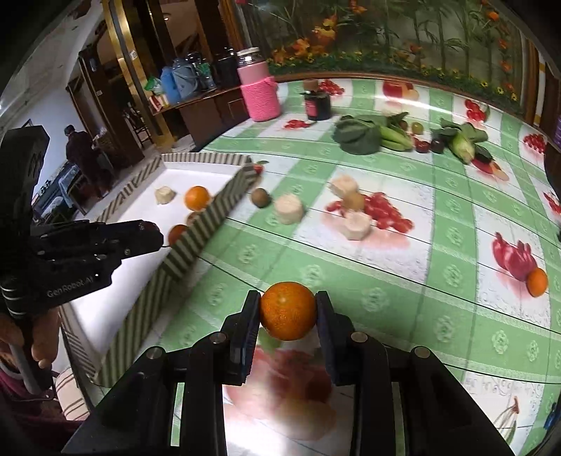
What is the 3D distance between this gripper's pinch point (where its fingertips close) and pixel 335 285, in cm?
6.0

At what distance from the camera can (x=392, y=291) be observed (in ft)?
0.523

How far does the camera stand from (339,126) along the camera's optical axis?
0.320 m

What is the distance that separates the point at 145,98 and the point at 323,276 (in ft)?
7.542

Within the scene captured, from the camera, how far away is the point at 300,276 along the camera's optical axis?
0.609ft

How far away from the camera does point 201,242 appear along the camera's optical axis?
0.222 m

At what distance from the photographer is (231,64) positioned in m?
1.011

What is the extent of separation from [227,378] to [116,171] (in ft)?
14.127

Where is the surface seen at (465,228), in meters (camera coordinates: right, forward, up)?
(0.197, 0.176, 0.014)

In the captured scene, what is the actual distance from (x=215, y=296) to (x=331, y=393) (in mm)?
128

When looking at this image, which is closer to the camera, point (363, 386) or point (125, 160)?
point (363, 386)

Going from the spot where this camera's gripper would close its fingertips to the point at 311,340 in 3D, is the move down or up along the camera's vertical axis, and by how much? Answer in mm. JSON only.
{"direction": "down", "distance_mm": 37}

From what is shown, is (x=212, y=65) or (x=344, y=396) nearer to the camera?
(x=344, y=396)

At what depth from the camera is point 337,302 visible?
16.4 centimetres

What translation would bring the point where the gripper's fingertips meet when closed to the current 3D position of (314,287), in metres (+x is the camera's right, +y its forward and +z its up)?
(0.022, 0.047, -0.002)

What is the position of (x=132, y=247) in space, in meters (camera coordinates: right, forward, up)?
(-0.116, 0.132, -0.004)

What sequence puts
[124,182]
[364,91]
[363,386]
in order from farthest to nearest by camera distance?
[124,182]
[364,91]
[363,386]

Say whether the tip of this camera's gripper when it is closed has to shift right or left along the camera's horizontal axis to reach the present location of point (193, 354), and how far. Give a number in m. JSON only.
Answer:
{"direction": "left", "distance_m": 0.034}

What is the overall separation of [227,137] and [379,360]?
48.0 cm

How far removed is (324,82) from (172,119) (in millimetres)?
1829

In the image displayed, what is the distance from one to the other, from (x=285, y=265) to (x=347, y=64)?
1.251m

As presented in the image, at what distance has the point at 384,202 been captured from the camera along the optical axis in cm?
22.0

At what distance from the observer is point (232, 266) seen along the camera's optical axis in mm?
206

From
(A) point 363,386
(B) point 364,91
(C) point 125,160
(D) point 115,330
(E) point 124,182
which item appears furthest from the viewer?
(C) point 125,160

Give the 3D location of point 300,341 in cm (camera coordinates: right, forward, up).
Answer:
(1.1, 14.9, -7.4)

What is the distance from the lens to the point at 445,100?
1.007 feet

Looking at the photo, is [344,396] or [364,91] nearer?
[344,396]
